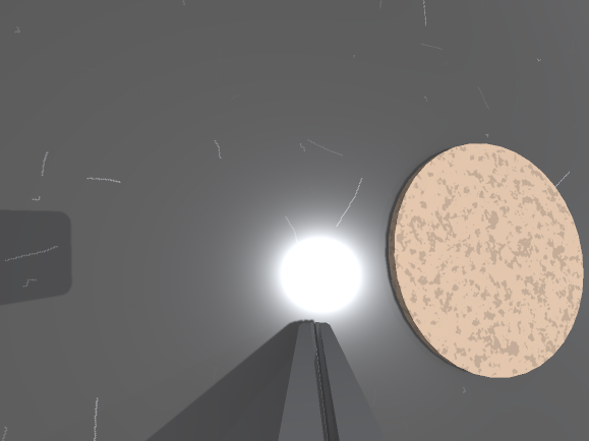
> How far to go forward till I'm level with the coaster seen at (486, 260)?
2.7 centimetres.
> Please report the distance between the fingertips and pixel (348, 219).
4.1 centimetres.
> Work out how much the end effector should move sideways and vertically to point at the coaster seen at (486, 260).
Right by 7.3 centimetres, then up by 0.6 centimetres.
